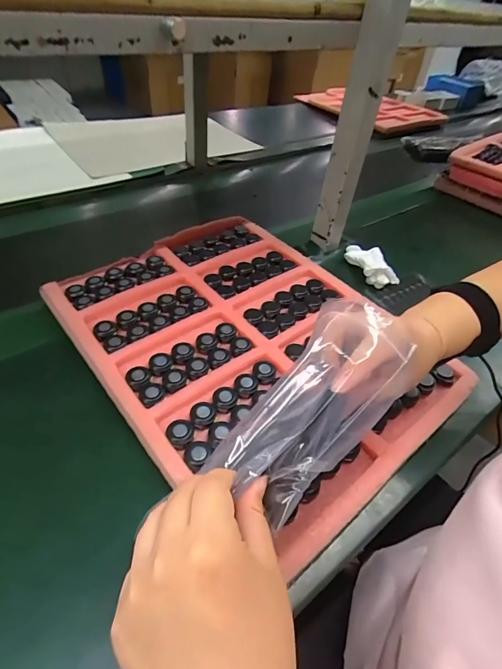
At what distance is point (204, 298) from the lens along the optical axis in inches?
20.93

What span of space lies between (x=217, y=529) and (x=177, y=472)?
191 millimetres

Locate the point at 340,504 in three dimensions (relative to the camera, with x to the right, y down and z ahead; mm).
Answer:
(83, 158, 337)

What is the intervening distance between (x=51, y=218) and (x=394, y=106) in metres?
1.248

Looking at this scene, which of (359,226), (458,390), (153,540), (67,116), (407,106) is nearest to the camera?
(153,540)

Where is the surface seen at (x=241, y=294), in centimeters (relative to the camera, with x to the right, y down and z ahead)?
(-1.5, -6.1, 54.7)

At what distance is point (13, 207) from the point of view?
2.319ft

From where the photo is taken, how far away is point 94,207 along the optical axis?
776 millimetres

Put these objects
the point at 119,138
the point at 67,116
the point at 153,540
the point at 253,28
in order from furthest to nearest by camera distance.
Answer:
1. the point at 67,116
2. the point at 119,138
3. the point at 253,28
4. the point at 153,540

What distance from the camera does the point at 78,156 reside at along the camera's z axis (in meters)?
0.969

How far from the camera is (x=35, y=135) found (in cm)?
95.0

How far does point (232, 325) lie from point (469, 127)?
155.0 centimetres

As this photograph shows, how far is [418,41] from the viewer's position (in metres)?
0.531

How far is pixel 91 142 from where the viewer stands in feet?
3.095

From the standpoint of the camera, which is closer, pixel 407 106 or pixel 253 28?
pixel 253 28

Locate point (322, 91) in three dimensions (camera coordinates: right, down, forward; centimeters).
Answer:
(30.2, -102.1, 152.7)

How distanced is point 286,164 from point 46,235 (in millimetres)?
670

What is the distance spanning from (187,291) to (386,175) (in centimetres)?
80.2

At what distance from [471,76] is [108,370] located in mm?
1842

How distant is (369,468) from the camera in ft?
1.199

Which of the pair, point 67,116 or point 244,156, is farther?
point 67,116

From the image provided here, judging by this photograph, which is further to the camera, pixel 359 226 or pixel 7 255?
pixel 359 226

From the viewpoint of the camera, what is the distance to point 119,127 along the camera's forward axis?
92.0 cm
